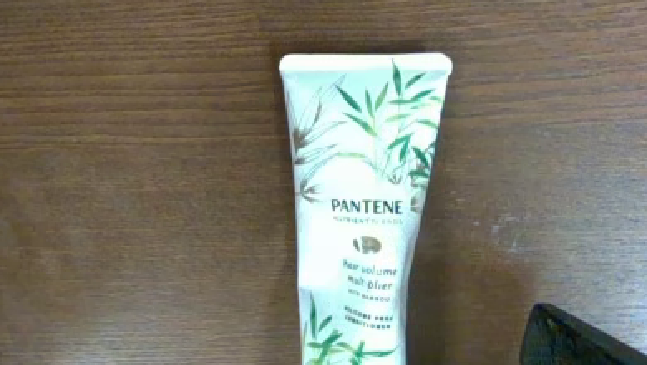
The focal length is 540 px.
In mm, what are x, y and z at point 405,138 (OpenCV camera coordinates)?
(35, -20, 240)

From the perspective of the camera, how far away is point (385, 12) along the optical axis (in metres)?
0.253

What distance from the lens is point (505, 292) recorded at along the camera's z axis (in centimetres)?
28.7

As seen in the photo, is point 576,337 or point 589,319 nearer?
point 576,337

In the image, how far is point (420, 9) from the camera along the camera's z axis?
0.253 meters

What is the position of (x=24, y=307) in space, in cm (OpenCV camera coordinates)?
(-16.4, 6.9, 28.1)

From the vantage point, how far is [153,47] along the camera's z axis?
0.252m

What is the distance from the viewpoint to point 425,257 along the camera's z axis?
0.923 ft

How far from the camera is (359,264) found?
24.2 cm

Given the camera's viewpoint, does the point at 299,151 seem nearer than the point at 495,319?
Yes

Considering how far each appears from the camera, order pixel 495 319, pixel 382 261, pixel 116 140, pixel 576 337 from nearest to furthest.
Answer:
pixel 576 337 < pixel 382 261 < pixel 116 140 < pixel 495 319

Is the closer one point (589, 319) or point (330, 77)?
point (330, 77)

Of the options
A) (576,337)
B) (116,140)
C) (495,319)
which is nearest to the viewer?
(576,337)

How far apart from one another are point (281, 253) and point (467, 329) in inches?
4.06

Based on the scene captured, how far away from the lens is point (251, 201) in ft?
0.891

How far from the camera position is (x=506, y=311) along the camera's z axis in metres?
0.290

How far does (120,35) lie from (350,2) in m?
0.112

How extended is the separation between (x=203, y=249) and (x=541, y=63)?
0.188m

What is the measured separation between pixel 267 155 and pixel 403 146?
0.222 ft

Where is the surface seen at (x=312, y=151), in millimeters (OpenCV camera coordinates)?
(-6, -14, 244)

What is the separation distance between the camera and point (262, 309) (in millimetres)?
285

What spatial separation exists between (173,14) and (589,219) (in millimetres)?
226

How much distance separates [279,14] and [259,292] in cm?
14.2
